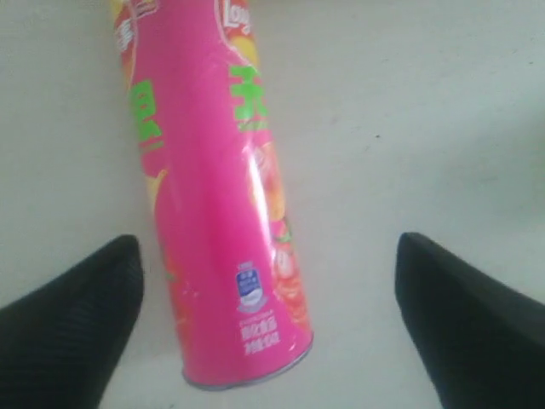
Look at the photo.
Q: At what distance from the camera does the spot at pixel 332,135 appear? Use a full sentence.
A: Relative to the camera, the spot at pixel 332,135 sits at a depth of 27.2 centimeters.
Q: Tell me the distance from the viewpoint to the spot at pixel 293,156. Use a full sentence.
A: Seen from the camera, the spot at pixel 293,156 lies at a depth of 26.7 centimeters.
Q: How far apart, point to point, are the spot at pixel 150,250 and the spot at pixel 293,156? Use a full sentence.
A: The distance of the spot at pixel 150,250 from the spot at pixel 293,156 is about 10.4 centimeters.
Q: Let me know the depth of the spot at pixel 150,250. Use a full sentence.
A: The camera sees the spot at pixel 150,250 at a depth of 24.7 centimeters.
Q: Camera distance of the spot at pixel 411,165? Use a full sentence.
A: The camera is separated from the spot at pixel 411,165 by 28.2 centimeters.
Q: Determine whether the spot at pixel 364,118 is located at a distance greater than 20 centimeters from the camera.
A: yep
